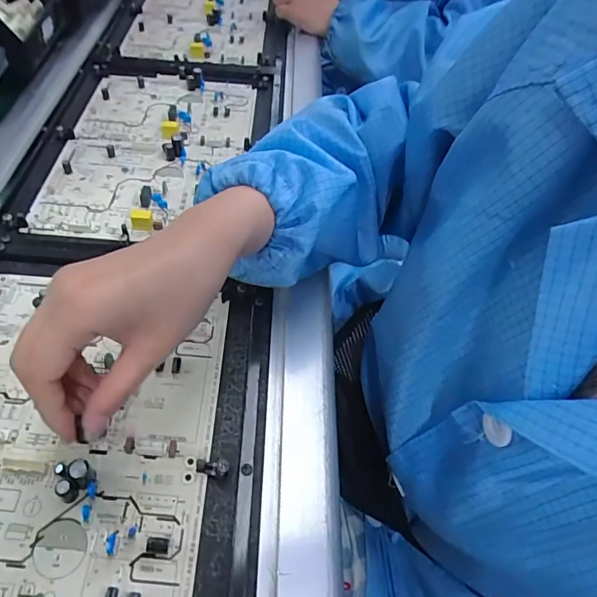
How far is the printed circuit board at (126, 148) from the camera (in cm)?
50.2
